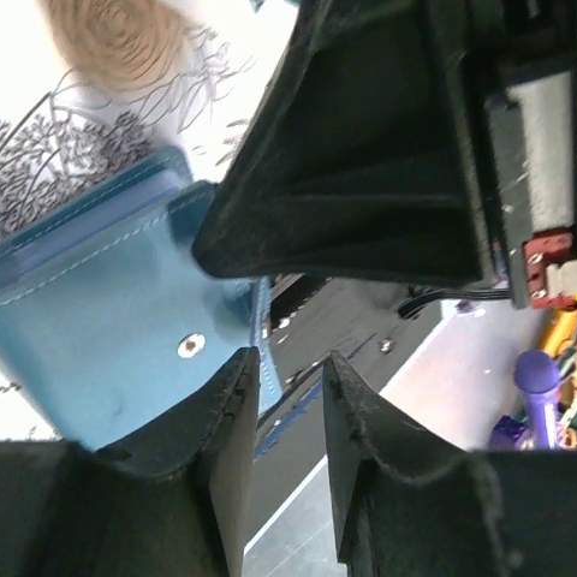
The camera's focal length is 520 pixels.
The fingertips would draw level with the card holder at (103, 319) after a forward move of 8 mm.
Relative to the end effector, the card holder falls on the left.
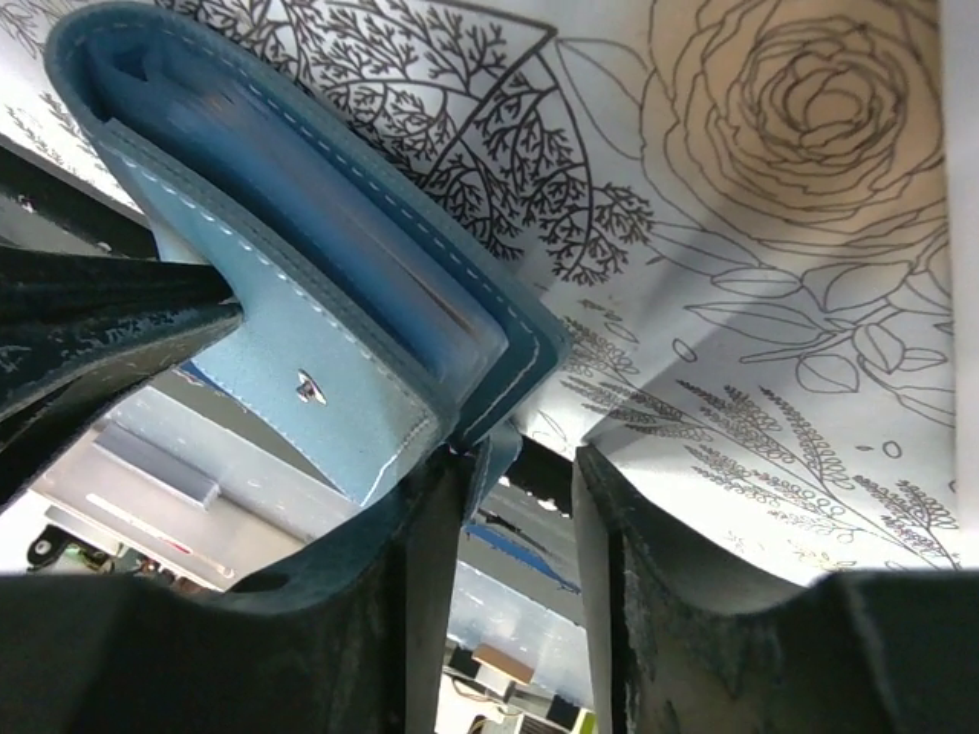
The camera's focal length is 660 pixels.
Relative to the end effector, the metal snap stud at (308, 389) falls on the left.
